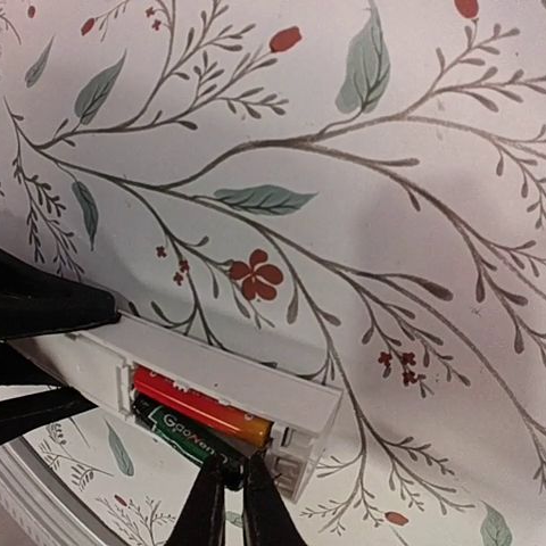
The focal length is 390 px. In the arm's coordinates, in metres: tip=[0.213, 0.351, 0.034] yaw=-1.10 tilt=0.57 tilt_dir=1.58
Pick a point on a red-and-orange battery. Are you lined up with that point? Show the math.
Red-and-orange battery: at (229, 420)
Spot straight below the gripper: (245, 454)
Offset right in the image ≈ -0.004 m
Offset up in the image ≈ 0.011 m
Image right, in the arm's axes = (cos(yaw), sin(yaw)) = (cos(-1.10), sin(-1.10)) = (0.454, -0.891)
Image up, in the arm's axes = (-sin(yaw), cos(yaw)) = (0.891, 0.454)
Move = offset right × image right + offset up × image up = -0.004 × (0.454, -0.891) + 0.011 × (0.891, 0.454) = (0.008, 0.009) m
New position = tip + move = (0.213, 0.351) + (0.008, 0.009) = (0.221, 0.360) m
Distance to move = √(0.008² + 0.009²) = 0.012 m
Lined up (within 0.02 m)? 0.012 < 0.02, so yes
